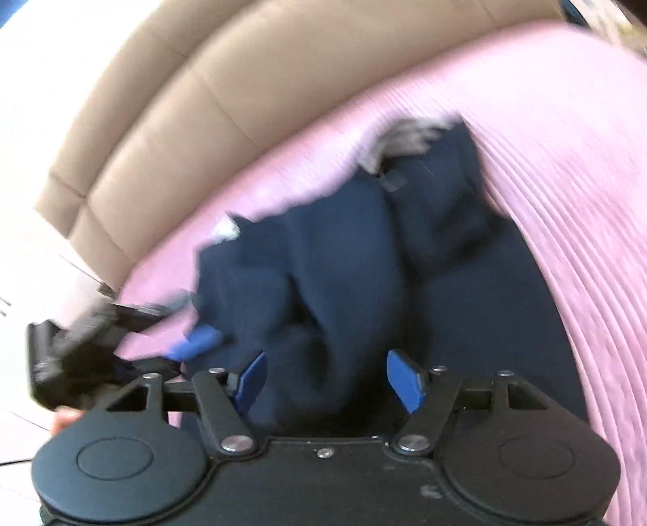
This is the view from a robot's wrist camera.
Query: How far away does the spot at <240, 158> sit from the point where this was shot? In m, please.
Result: 0.718 m
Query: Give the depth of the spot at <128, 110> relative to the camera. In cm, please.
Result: 61.6 cm
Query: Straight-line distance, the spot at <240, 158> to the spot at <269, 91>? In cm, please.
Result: 19.7 cm
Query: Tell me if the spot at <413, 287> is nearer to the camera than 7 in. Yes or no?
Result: no
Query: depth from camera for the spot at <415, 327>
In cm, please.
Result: 26.2 cm
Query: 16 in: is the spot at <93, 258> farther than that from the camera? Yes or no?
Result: yes
